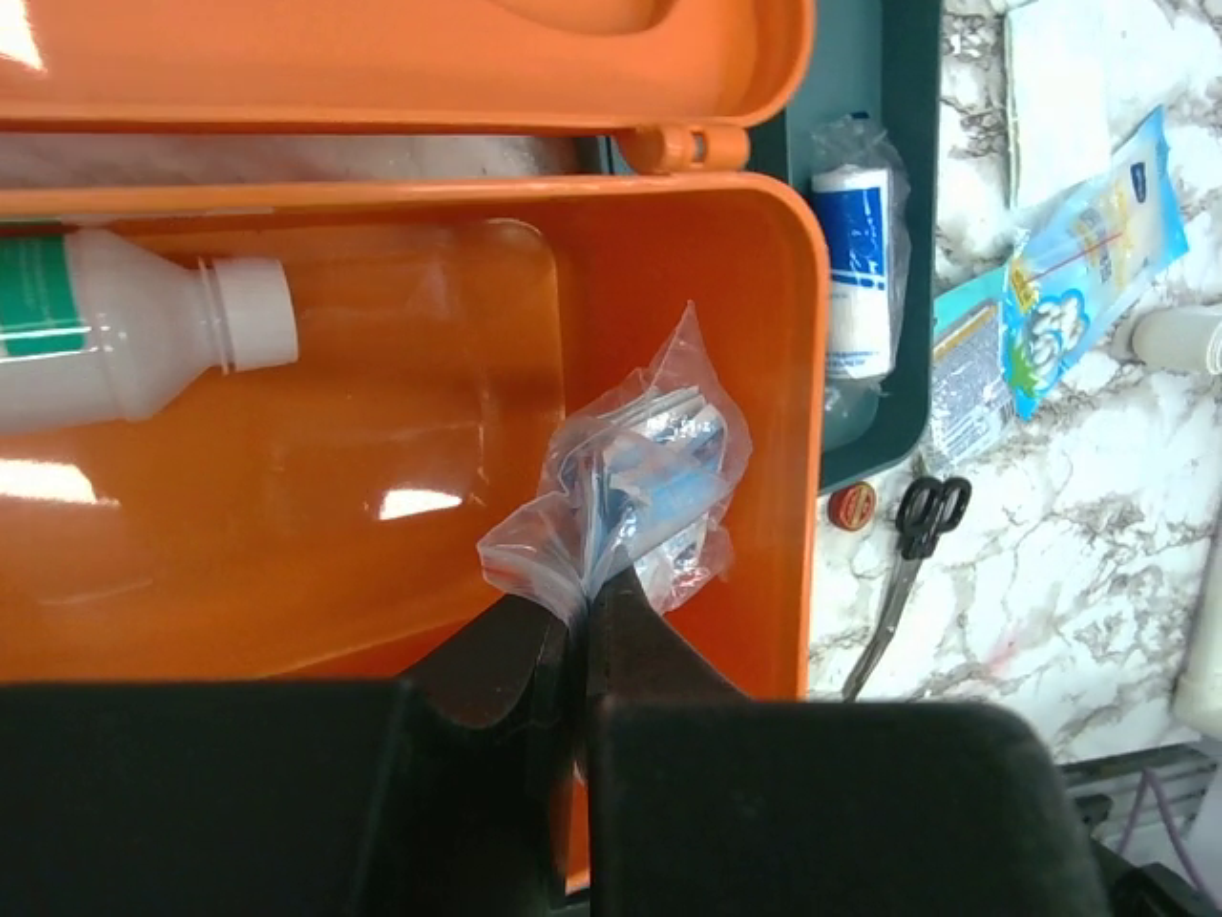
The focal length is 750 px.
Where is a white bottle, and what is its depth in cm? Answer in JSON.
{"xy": [134, 344], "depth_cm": 17.0}
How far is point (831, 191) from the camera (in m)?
0.29
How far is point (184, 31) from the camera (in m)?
0.11
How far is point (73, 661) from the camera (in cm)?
22.2
